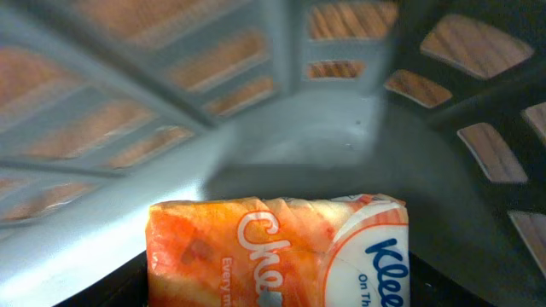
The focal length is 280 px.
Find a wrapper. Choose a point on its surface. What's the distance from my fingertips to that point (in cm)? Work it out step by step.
Where the fingertips would meet: at (272, 252), depth ~ 9.5 cm
Wrapper: at (245, 251), depth ~ 6.9 cm
Forward = object depth - fingertip depth = 6.9 - 9.5 = -2.6 cm
Right of the fingertips ~ -0.6 cm
Down from the fingertips ~ -0.9 cm
Straight-line distance = sqrt(forward**2 + right**2 + down**2) = sqrt((-2.6)**2 + (-0.6)**2 + (-0.9)**2) = 2.8 cm
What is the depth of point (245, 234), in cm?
6.9
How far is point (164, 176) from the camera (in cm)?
10.5
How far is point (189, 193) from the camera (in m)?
0.105
